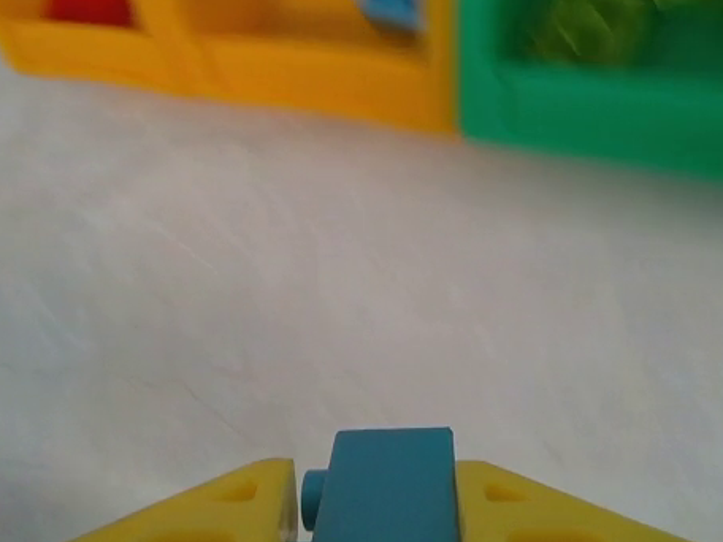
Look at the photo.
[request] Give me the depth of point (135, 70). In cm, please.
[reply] 27.1cm
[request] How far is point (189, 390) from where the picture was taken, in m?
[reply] 0.289m
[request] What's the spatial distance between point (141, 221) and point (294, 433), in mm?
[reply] 131mm
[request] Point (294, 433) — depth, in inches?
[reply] 10.4in
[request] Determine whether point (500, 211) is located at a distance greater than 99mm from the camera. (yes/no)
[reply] yes
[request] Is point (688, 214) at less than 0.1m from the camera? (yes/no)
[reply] no
